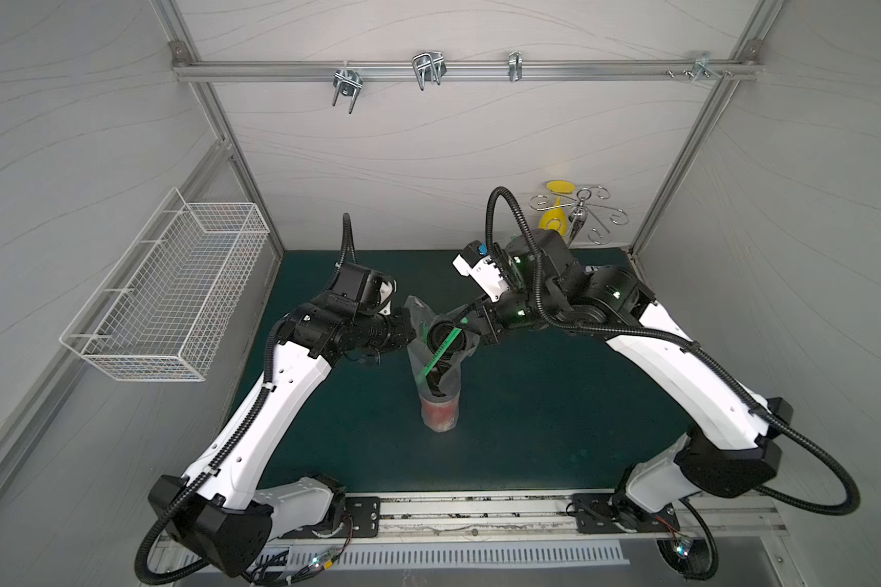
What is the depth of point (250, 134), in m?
0.952
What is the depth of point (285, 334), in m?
0.477
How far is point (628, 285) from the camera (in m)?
0.444
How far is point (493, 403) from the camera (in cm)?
89.9
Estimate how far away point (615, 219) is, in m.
0.922
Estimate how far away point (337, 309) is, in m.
0.544
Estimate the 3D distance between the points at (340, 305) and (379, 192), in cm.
62.6
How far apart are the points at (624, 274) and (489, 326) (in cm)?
18.6
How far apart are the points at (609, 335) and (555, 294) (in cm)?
7.8
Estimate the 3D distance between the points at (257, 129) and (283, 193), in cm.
18.9
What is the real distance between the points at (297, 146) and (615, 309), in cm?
88.9
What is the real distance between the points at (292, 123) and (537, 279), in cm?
79.5
